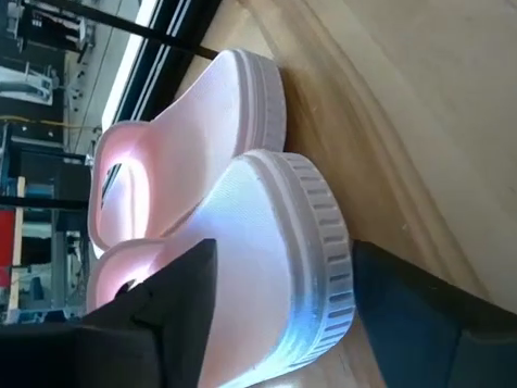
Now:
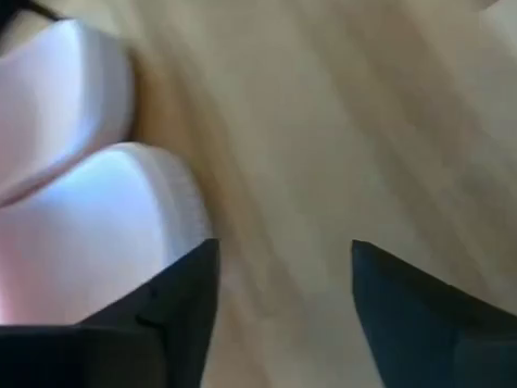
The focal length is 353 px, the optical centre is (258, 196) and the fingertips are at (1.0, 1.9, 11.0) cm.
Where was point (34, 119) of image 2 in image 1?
[201, 150]
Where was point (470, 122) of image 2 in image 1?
out of view
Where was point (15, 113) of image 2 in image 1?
[188, 147]
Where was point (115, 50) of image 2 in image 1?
[270, 69]
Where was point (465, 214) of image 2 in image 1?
out of view
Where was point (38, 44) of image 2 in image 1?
[204, 77]
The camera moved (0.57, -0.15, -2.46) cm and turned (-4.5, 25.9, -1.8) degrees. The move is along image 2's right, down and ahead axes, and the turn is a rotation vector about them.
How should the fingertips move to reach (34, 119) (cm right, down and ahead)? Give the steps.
In image 1: (201, 150)
Lens distortion: small, but the point shifts too little to triangulate reliably
Estimated depth ~ 18.4 cm
Right of the camera ~ -11.9 cm
Down from the camera ~ -4.1 cm
From the fingertips = (right, down, depth) - fingertips = (-11.9, -4.1, 18.4) - (1.0, 1.9, 11.0) = (-12.9, -6.0, 7.4) cm
Between the fingers? no
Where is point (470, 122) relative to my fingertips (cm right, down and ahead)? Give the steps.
In image 1: out of view, so can't triangulate
Estimated depth ~ 11.4 cm
Right of the camera = (x - centre x) * depth / focal length = (470 - 258) * 11.4 / 353 = 6.8 cm
Down from the camera = (y - centre y) * depth / focal length = (122 - 196) * 11.4 / 353 = -2.4 cm
From the fingertips = (right, down, depth) - fingertips = (6.8, -2.4, 11.4) - (1.0, 1.9, 11.0) = (5.8, -4.3, 0.4) cm
Between the fingers? no
